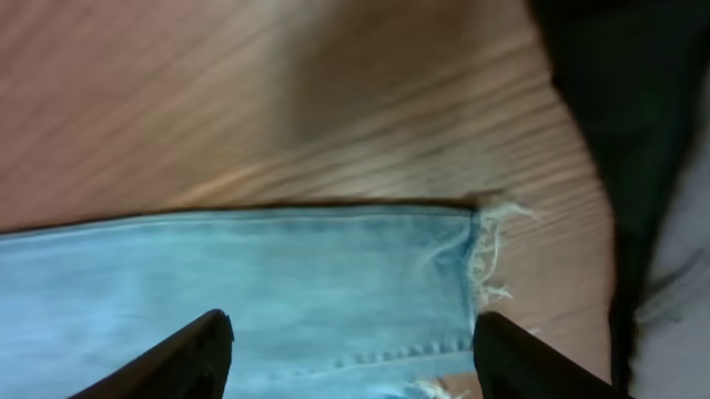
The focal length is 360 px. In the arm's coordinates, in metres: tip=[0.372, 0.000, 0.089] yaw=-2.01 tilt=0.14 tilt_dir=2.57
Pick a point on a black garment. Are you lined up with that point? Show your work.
Black garment: at (632, 111)
Going straight down, the gripper lands at: (356, 168)
Offset right in the image ≈ 0.098 m
Offset up in the image ≈ 0.039 m
Image right, in the arm's axes = (cos(yaw), sin(yaw)) = (cos(-2.01), sin(-2.01)) = (-0.425, -0.905)
Image up, in the arm's axes = (-sin(yaw), cos(yaw)) = (0.905, -0.425)
Move = offset right × image right + offset up × image up = 0.098 × (-0.425, -0.905) + 0.039 × (0.905, -0.425) = (-0.006, -0.105) m
Goal = tip + move = (0.372, 0.000) + (-0.006, -0.105) = (0.366, -0.105) m
Length of the move = √((-0.006)² + (-0.105)²) = 0.105 m
Lined up (within 0.02 m)? 0.105 ≥ 0.02, so no
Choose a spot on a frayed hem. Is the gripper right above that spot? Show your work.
Frayed hem: at (482, 255)
Going straight down, the gripper lands at: (356, 168)
Offset right in the image ≈ 0.069 m
Offset up in the image ≈ -0.053 m
Image right, in the arm's axes = (cos(yaw), sin(yaw)) = (cos(-2.01), sin(-2.01)) = (-0.425, -0.905)
Image up, in the arm's axes = (-sin(yaw), cos(yaw)) = (0.905, -0.425)
Move = offset right × image right + offset up × image up = 0.069 × (-0.425, -0.905) + (-0.053) × (0.905, -0.425) = (-0.077, -0.040) m
Goal = tip + move = (0.372, 0.000) + (-0.077, -0.040) = (0.295, -0.040) m
Length of the move = √((-0.077)² + (-0.040)²) = 0.087 m
Lined up (within 0.02 m)? 0.087 ≥ 0.02, so no
